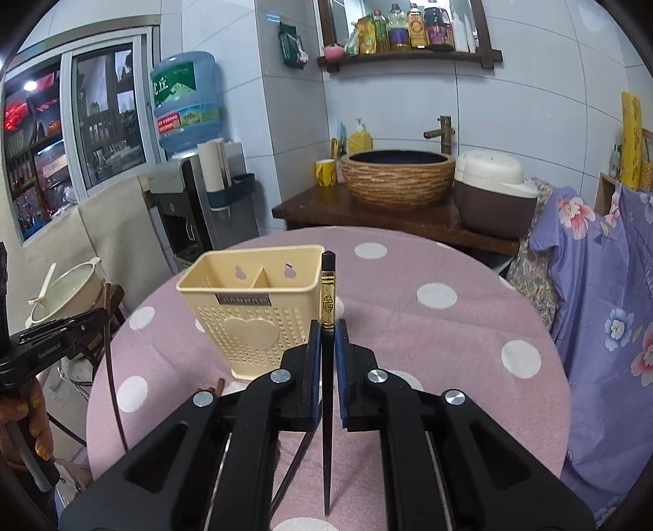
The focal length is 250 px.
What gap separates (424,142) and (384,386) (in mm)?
1055

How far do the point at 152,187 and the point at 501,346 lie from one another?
45.65 inches

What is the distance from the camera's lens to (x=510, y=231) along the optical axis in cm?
48.9

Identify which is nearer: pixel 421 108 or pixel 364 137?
pixel 421 108

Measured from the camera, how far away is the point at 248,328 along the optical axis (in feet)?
0.749

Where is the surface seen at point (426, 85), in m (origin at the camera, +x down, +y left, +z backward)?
(-0.701, -0.390, -0.751)

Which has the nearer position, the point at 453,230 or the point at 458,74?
the point at 453,230

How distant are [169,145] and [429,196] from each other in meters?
0.905

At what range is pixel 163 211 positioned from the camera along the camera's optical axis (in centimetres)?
86.5

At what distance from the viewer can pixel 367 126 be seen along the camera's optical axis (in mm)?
971

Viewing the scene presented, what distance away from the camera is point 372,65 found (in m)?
0.800

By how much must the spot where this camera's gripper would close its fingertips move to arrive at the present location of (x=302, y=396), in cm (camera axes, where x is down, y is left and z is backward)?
(0.4, 0.9, 6.0)

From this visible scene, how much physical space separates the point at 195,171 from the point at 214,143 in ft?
0.401

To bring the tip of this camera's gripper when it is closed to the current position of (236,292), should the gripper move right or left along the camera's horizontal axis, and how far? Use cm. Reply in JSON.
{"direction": "left", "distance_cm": 7.8}

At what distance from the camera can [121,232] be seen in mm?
765

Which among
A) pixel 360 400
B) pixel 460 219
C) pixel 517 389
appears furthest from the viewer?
pixel 460 219

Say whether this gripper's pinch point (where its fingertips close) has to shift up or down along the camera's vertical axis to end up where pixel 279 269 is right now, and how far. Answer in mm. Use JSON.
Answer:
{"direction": "up", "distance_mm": 30}

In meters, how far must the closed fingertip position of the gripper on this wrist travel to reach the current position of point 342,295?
0.292

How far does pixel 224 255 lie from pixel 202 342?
0.585ft

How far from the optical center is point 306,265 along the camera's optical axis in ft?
0.856

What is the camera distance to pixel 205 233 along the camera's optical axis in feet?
2.678

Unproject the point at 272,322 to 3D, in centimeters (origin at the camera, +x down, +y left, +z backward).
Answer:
(5.3, 5.0, -22.0)

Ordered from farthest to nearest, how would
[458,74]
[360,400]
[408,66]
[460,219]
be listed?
[408,66] → [458,74] → [460,219] → [360,400]

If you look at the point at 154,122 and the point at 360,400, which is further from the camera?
the point at 154,122

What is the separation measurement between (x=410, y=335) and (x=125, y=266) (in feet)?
3.534

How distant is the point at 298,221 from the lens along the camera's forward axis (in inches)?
32.89

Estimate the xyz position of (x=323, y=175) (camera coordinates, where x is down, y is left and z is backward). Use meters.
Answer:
(-0.367, 0.016, -1.007)
